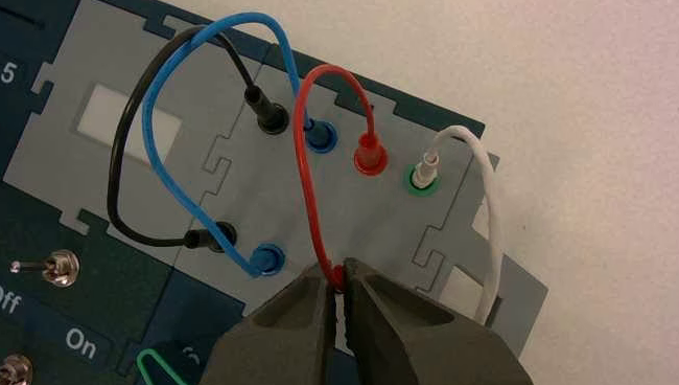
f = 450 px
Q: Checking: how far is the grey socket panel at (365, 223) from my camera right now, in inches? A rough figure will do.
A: About 7 inches.
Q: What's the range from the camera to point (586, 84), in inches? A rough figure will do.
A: About 11 inches.
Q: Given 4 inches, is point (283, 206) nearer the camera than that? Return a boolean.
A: False
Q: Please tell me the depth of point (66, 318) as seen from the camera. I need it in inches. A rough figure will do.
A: About 8 inches.
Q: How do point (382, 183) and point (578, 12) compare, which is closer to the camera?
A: Point (382, 183).
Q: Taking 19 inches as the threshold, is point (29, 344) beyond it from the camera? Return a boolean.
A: False
